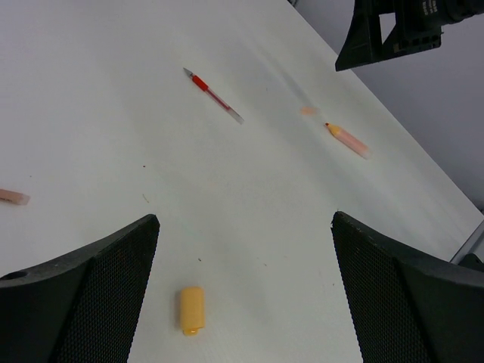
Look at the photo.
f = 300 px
Which fits the blank to make this true, closer to or farther from: 'the yellow-orange cap located at (191, 308) is ___ the camera than the red pen located at (214, 95)'? Return JSON.
=> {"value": "closer to"}
Moving the pink stub located at (14, 197) away from the photo's centre by pulling: which side is the puller on, left or right? Return JSON.
=> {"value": "left"}
On a slide of this picture viewed from its reverse side, which way from the yellow-orange cap located at (191, 308) is the pink stub located at (14, 197), right or left? Return JSON.
=> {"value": "right"}
If you cropped rows off the top of the photo one at a time, which of the red pen located at (214, 95) or the yellow-orange cap located at (191, 308) would disappear first? Return JSON.
=> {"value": "the red pen"}
If the yellow-orange cap located at (191, 308) and the red pen located at (214, 95) were towed in a line straight toward the camera, would the red pen located at (214, 95) be in front? Return JSON.
=> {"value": "no"}
